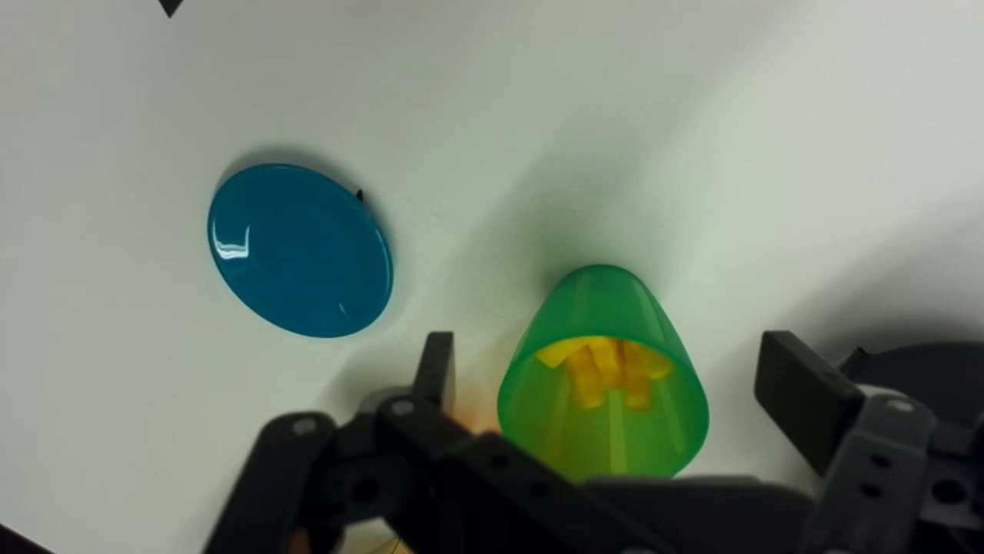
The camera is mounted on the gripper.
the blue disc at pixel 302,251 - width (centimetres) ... 9.7
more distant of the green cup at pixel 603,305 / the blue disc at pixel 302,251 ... blue disc
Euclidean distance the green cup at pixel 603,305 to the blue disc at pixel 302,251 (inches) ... 6.1
